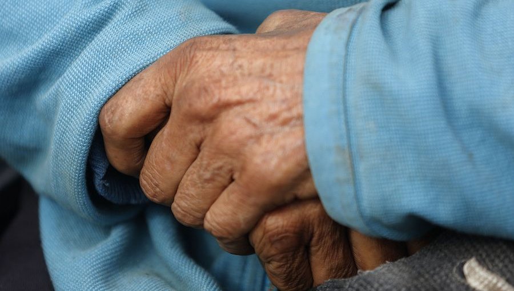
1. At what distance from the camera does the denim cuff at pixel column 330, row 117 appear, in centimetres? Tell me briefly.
Depth: 40.6 centimeters.
